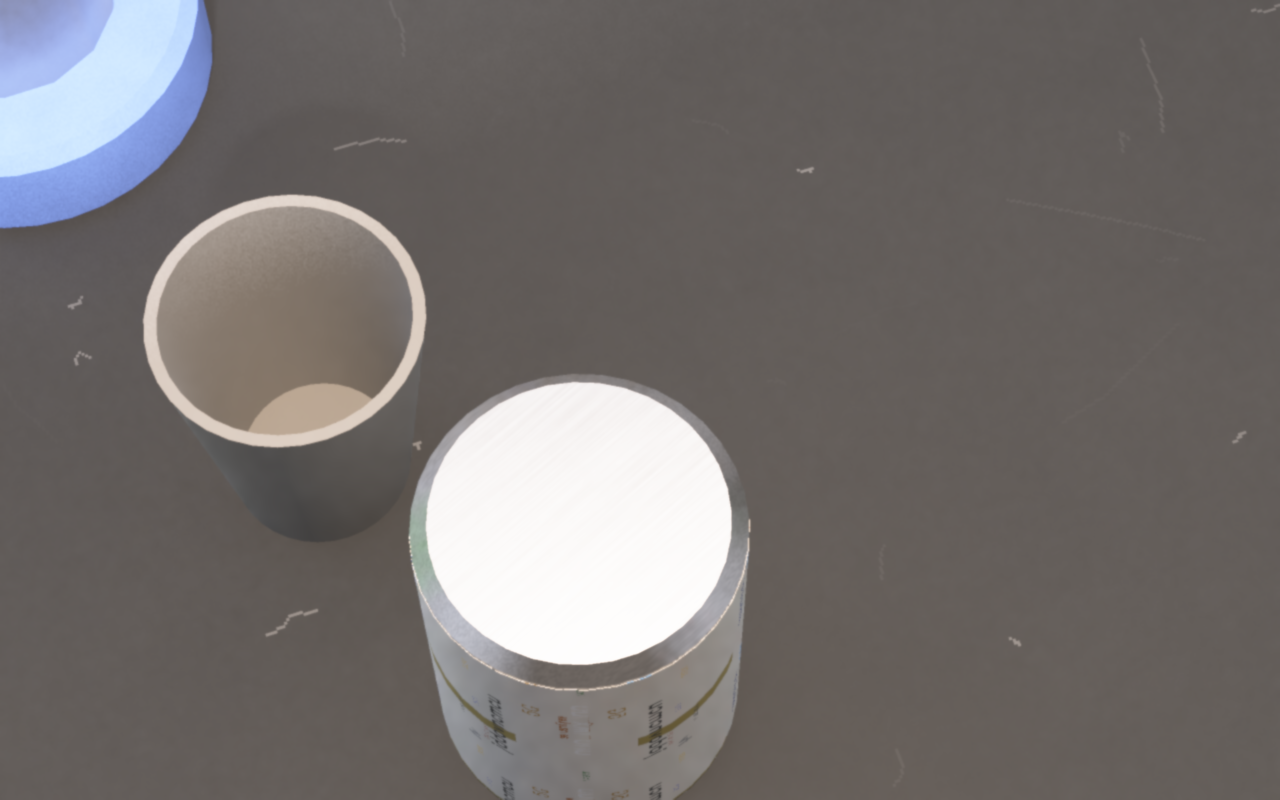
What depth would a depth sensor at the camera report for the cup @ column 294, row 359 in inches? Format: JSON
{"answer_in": 28.8}
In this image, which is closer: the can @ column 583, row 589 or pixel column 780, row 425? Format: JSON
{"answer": "can @ column 583, row 589"}
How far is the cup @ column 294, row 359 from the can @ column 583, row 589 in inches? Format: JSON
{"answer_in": 6.2}
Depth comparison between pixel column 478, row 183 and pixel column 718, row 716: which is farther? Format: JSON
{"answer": "pixel column 478, row 183"}
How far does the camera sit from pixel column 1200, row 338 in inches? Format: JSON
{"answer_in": 29.6}
